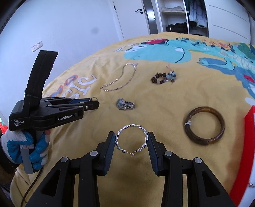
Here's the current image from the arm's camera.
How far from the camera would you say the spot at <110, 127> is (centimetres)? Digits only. 17.7
